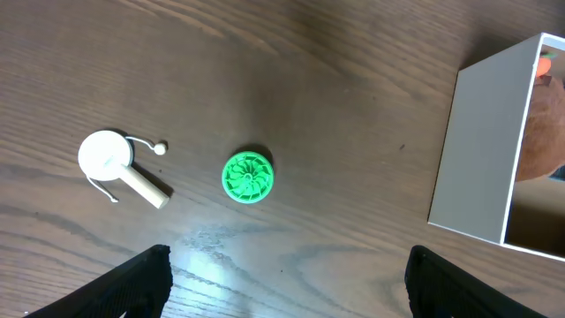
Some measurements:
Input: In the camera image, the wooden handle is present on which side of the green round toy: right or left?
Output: left
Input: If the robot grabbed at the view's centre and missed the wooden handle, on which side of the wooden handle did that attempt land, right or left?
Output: right
